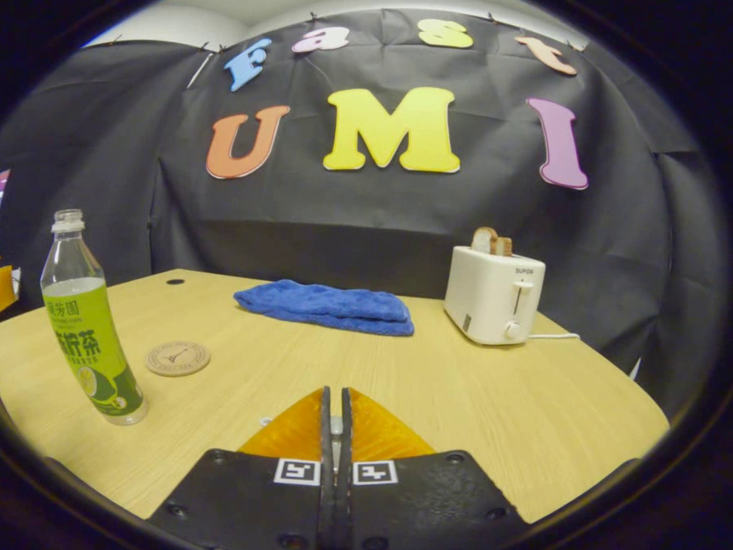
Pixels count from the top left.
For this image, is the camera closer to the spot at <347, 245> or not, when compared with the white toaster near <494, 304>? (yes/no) no
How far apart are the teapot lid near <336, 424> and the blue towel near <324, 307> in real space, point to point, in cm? It comes to 37.7 centimeters.
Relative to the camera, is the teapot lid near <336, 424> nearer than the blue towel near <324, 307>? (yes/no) yes
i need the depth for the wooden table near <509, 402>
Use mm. It's roughly 230 millimeters from the lens.
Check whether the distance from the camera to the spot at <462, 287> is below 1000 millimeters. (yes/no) yes
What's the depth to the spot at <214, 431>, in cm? Close to 15.2 centimeters.
